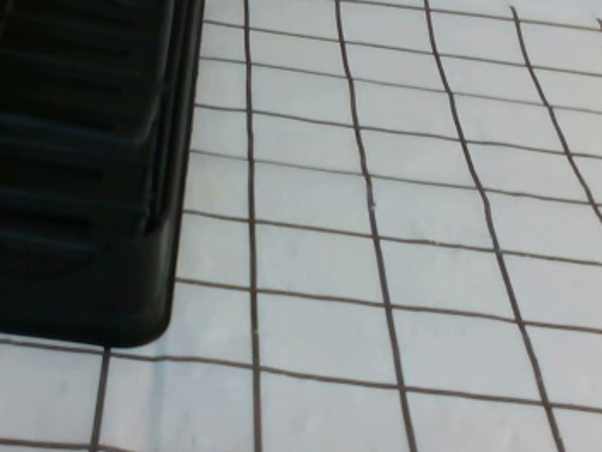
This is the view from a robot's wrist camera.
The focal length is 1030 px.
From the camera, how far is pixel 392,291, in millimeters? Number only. 419
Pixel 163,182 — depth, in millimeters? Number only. 373
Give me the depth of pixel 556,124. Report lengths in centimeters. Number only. 55.3
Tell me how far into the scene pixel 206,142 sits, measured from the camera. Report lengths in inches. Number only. 18.7
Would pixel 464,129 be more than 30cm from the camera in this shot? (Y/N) Y
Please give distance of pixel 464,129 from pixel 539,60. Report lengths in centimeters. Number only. 10.2
